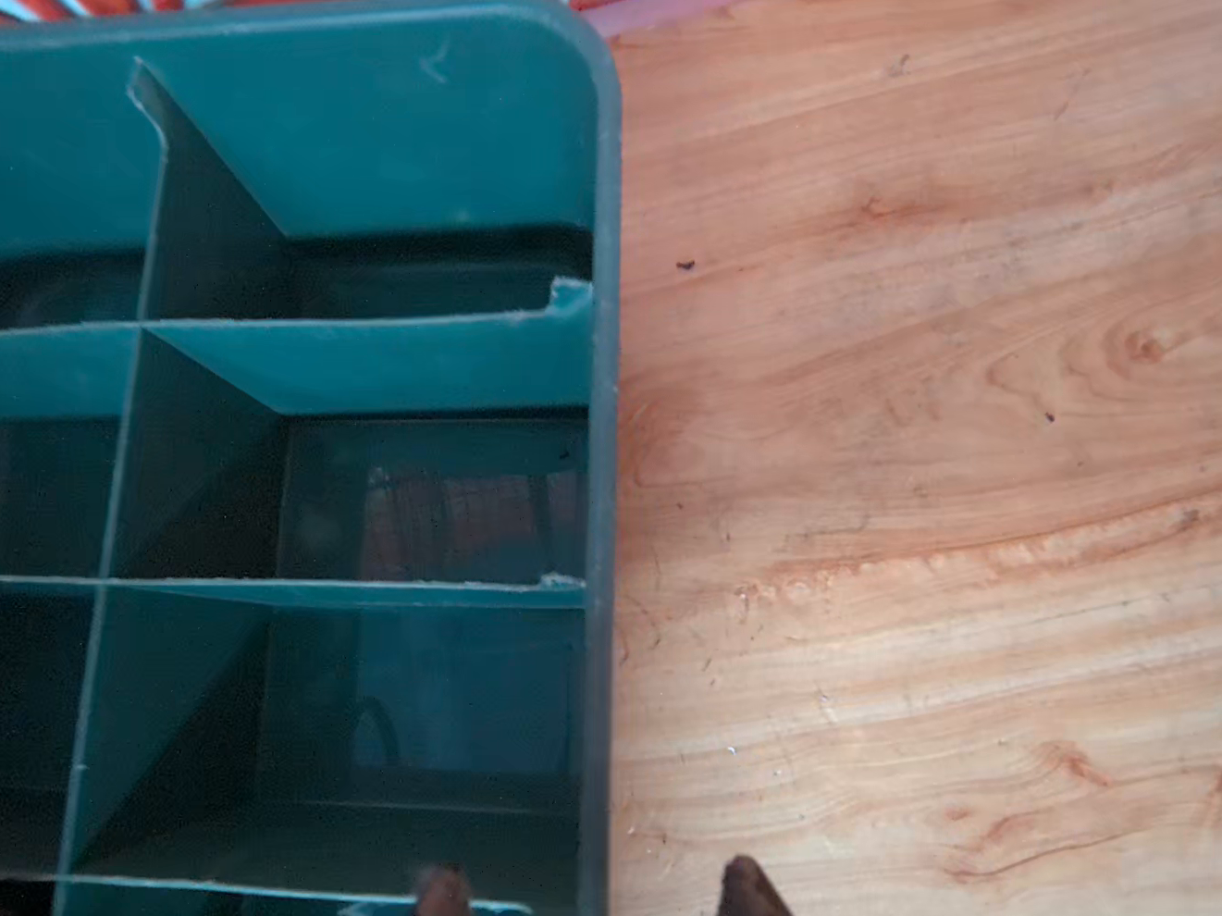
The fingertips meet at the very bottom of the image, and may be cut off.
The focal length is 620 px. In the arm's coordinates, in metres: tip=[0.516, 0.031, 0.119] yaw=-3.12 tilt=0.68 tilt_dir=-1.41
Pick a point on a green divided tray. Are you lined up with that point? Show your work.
Green divided tray: at (178, 294)
Going straight down, the gripper lands at: (600, 866)
Gap right in the image ~ -0.111 m
Gap up in the image ~ 0.121 m
Image right, in the arm's axes = (cos(yaw), sin(yaw)) = (cos(-3.12), sin(-3.12)) = (-1.000, -0.022)
Image up, in the arm's axes = (-sin(yaw), cos(yaw)) = (0.022, -1.000)
Move = gap right * image right + gap up * image up = -0.111 * (-1.000, -0.022) + 0.121 * (0.022, -1.000) = (0.114, -0.119) m
Target = tip + move = (0.516, 0.031) + (0.114, -0.119) = (0.630, -0.088) m
Length of the move = sqrt(0.114**2 + (-0.119)**2) = 0.165 m
Lined up (within 0.02 m)? 0.165 >= 0.02, so no
